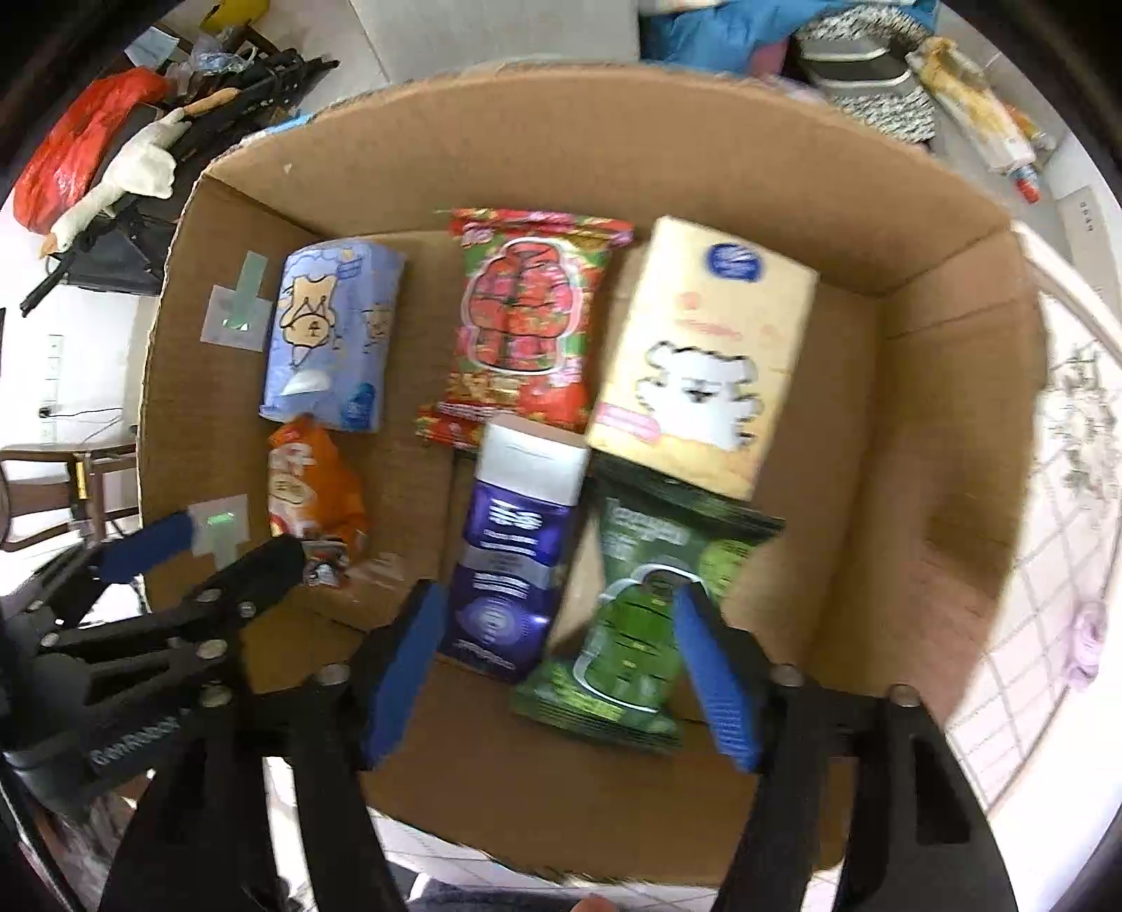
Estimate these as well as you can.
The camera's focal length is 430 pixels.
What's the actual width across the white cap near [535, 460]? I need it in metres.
0.030 metres wide.

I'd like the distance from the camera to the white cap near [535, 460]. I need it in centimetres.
Roughly 16.9 centimetres.

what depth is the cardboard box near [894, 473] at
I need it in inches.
Estimated at 5.6 inches.

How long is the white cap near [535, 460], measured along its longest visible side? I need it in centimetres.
Around 4.2 centimetres long.

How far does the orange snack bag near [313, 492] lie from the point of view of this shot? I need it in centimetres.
The camera is 18.1 centimetres from the orange snack bag near [313, 492].

